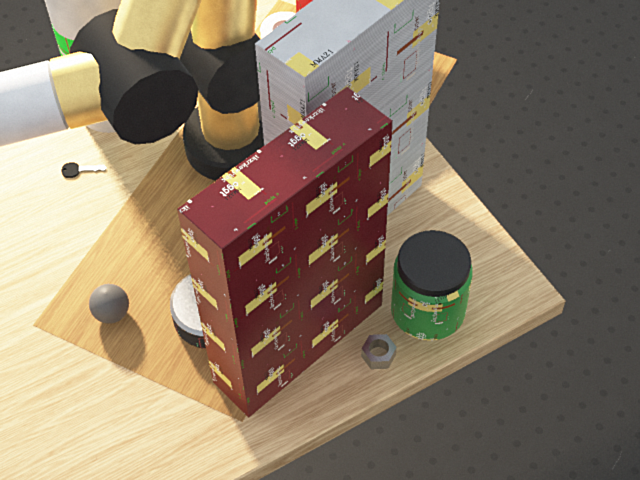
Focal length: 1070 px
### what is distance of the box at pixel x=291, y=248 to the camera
approx. 0.934 m

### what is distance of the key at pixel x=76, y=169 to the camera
approx. 1.285 m

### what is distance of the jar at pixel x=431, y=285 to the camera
approx. 1.067 m

